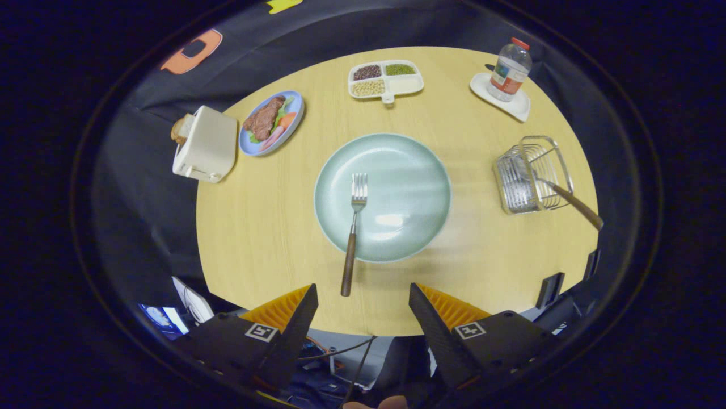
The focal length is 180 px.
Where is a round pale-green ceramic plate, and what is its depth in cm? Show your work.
Position in the image: (408, 187)
Endpoints: (313, 198), (451, 198)
Apparent size = 451 - 313 = 138 px
True size ≈ 20.6 cm
Distance from the camera = focal length × true size / apparent size = 180 × 20.6 / 138 = 26.9 cm
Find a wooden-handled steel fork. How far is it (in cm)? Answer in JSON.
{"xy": [351, 233], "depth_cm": 26.0}
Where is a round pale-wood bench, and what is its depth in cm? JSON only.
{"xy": [266, 227], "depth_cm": 32.6}
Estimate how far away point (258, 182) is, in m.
0.35
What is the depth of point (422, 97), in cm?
28.8
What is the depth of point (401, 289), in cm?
25.0
